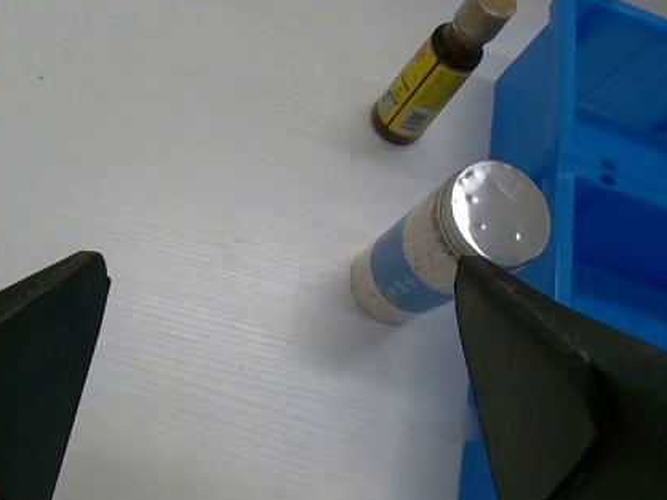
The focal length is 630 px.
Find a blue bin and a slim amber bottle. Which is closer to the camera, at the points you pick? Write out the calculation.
Blue bin: at (629, 112), depth ~ 55.0 cm
Slim amber bottle: at (437, 71), depth ~ 41.2 cm
Comparison: 41.2 < 55.0
Answer: slim amber bottle
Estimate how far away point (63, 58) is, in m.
0.45
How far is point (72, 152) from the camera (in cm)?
42.6
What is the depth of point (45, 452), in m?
0.12
